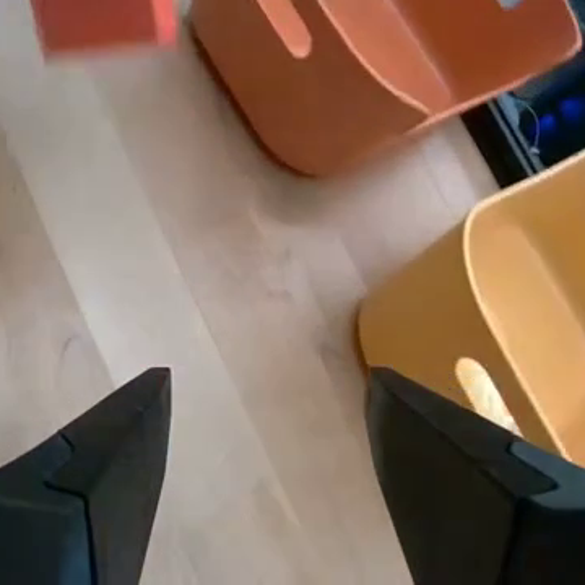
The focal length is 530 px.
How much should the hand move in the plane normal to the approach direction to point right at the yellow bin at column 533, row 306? right by 18.0 centimeters, down by 6.1 centimeters
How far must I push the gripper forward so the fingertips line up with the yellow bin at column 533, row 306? 19.9 centimeters
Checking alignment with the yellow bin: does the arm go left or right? right
